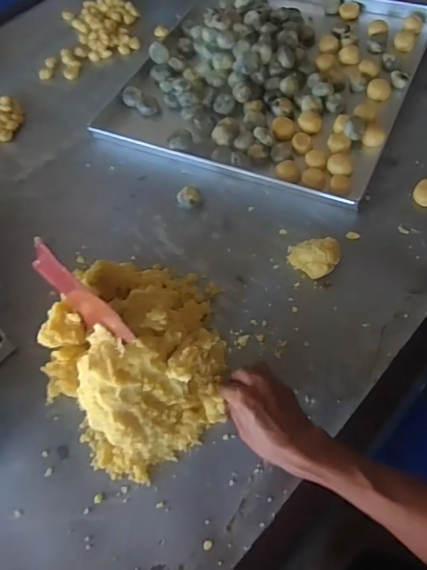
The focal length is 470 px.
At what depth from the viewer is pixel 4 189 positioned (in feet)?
2.878

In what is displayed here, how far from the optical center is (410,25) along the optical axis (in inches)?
32.08

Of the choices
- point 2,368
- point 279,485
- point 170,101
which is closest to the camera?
point 279,485

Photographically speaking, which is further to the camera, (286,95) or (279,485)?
(286,95)

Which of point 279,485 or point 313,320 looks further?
point 313,320

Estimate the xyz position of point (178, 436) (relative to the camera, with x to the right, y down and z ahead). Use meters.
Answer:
(-0.032, 0.179, 0.593)

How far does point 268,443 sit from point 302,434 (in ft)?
0.122

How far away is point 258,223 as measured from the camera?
0.711 m

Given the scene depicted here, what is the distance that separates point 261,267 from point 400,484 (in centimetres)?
34.5

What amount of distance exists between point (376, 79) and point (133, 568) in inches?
31.47

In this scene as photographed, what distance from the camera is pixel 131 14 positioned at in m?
1.034

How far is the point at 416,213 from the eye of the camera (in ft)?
2.144

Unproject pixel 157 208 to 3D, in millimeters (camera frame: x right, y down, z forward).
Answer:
(-78, -126, 778)

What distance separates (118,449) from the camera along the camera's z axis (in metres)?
0.602

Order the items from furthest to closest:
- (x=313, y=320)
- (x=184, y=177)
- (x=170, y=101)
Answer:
(x=170, y=101) → (x=184, y=177) → (x=313, y=320)

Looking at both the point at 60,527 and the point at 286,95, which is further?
the point at 286,95

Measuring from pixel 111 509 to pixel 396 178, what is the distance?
0.590m

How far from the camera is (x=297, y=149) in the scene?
0.757m

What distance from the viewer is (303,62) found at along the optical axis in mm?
829

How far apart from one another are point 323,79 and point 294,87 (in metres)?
0.055

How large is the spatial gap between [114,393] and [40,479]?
0.529 ft

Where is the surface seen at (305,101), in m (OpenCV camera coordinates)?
(0.167, -0.323, 0.784)

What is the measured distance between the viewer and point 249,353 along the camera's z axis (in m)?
0.629
